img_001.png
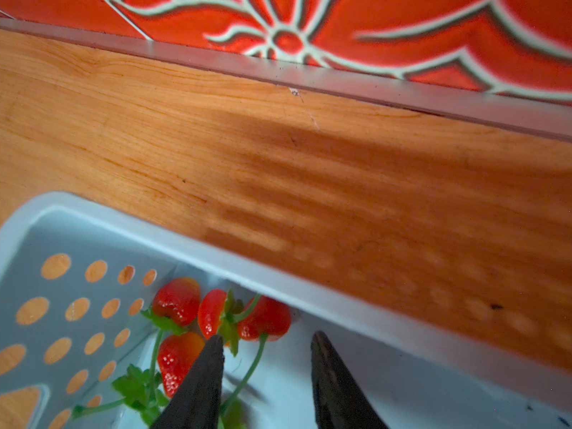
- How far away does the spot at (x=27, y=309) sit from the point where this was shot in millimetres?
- 78 mm
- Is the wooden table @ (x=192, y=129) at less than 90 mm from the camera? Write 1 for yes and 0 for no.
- 0
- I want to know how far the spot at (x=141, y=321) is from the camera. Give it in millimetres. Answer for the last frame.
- 127 mm
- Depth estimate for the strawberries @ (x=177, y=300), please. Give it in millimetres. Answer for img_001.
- 124 mm
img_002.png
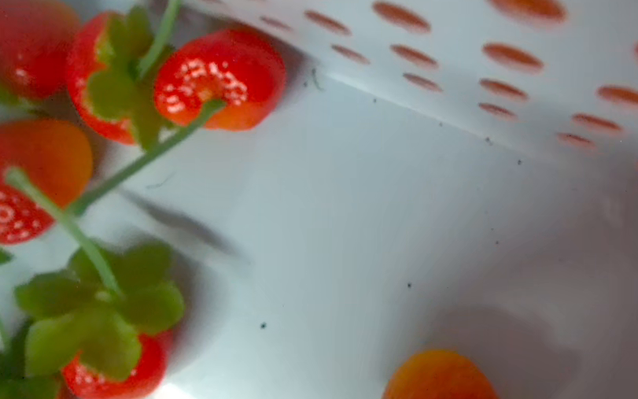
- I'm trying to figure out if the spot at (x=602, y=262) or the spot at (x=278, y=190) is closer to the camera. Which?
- The spot at (x=602, y=262)
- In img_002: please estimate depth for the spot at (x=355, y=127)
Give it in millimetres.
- 123 mm
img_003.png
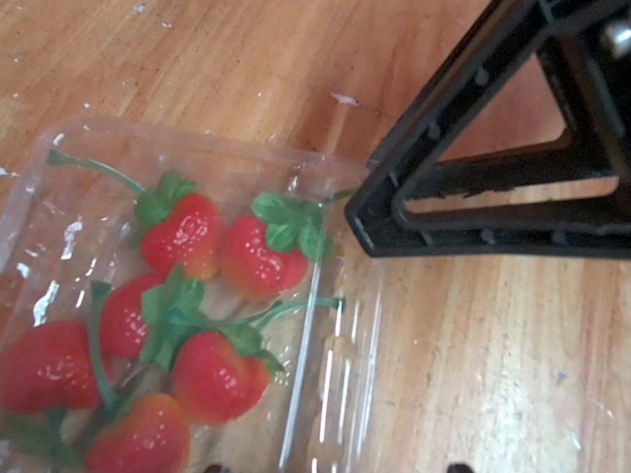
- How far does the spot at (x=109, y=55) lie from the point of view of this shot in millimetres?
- 186 mm
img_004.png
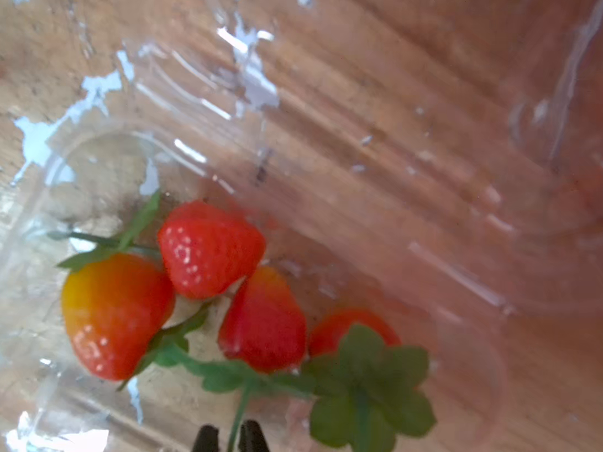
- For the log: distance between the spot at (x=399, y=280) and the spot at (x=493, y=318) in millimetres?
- 28 mm
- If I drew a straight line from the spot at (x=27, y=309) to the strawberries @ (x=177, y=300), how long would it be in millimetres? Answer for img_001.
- 58 mm
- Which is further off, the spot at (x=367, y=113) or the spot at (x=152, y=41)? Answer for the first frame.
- The spot at (x=152, y=41)
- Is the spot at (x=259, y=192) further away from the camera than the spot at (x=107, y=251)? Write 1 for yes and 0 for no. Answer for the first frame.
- 1
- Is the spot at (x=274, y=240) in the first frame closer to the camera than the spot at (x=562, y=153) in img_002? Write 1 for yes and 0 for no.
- 0
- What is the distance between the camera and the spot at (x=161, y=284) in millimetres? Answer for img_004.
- 82 mm
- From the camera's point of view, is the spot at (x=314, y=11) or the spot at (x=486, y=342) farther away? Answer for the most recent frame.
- The spot at (x=486, y=342)
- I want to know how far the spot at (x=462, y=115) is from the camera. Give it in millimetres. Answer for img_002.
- 107 mm
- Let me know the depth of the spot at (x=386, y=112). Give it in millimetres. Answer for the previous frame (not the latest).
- 188 mm
